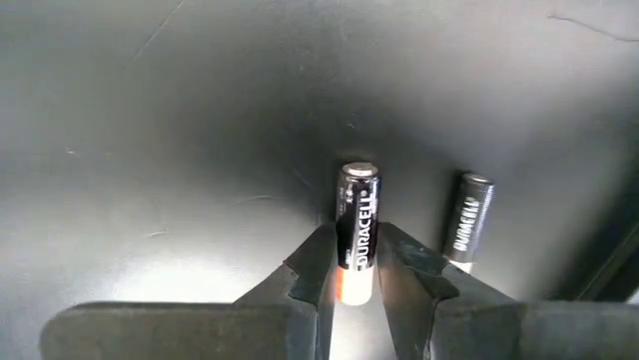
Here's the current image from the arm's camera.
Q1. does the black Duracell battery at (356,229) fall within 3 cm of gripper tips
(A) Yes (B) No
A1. (A) Yes

